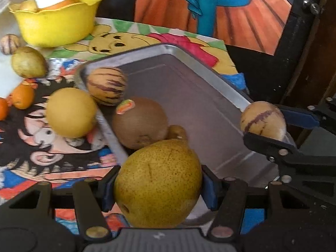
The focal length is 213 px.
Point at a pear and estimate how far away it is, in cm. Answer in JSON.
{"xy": [158, 183], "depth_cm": 10.9}
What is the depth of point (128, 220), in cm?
11.8
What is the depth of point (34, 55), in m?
0.289
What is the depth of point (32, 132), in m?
0.226
